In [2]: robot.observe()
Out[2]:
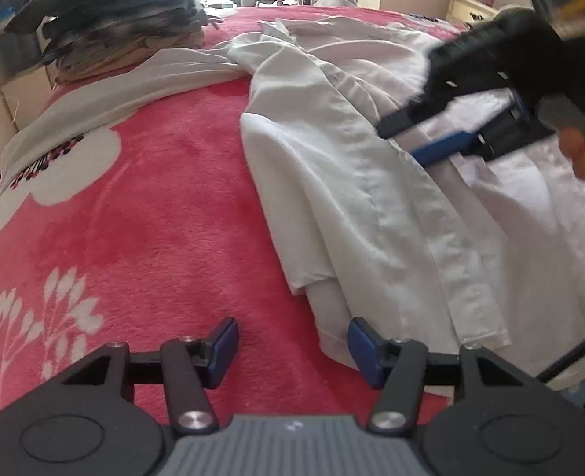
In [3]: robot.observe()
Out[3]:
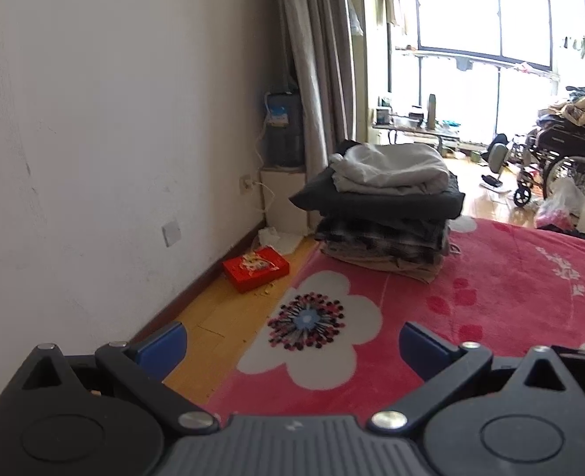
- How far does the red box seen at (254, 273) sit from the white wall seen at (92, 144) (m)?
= 0.854
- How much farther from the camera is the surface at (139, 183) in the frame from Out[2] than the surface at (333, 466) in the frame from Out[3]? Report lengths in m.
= 0.175
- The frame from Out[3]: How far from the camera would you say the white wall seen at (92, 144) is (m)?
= 0.828
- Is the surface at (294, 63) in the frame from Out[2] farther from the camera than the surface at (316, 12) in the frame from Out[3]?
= no
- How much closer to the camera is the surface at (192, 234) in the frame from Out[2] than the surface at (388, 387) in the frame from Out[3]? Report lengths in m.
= 0.199
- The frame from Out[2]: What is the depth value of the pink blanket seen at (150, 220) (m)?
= 0.199
